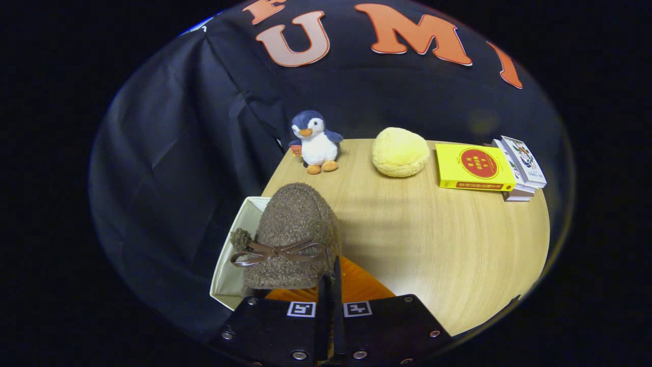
Q1. How far into the scene is the surface at column 305, row 76, counting from the camera (mm)? Number only.
A1. 562

Q2. If I'm looking through this camera, how far away is the surface at column 228, row 294 (mm)? Number only.
A2. 224

Q3. Estimate depth: the surface at column 299, row 228. Use mm. Number only.
A3. 142

